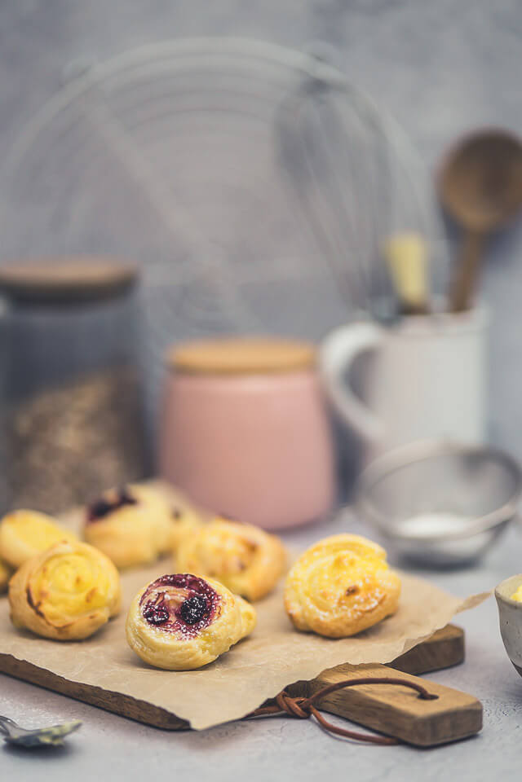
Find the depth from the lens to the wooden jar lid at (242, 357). 41.0 inches.
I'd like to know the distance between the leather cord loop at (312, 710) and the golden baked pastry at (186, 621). 3.1 inches.
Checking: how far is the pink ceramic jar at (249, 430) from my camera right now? 40.2 inches.
